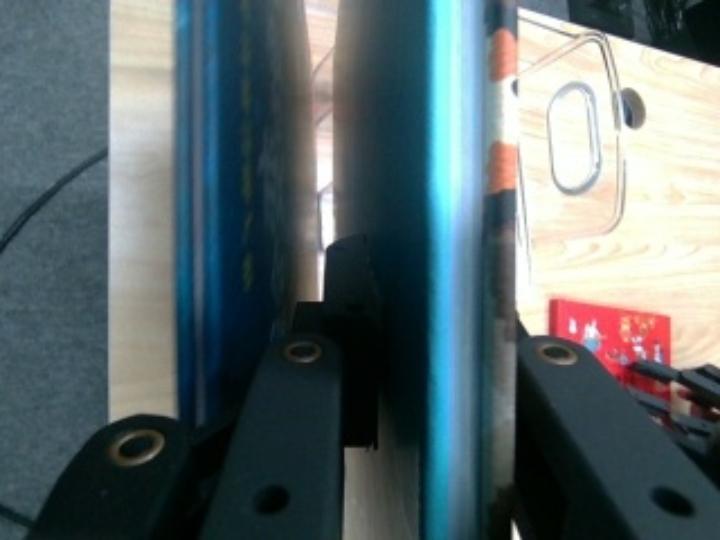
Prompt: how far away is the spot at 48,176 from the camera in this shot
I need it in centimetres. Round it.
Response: 87 cm

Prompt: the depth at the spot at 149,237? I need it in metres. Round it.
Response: 0.33 m

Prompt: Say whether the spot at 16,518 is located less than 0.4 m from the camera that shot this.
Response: nope

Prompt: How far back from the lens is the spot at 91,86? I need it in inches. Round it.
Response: 36 in

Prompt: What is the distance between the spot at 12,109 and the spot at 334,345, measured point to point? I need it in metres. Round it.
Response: 1.04 m

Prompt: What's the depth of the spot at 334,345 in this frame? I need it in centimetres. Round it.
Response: 8 cm

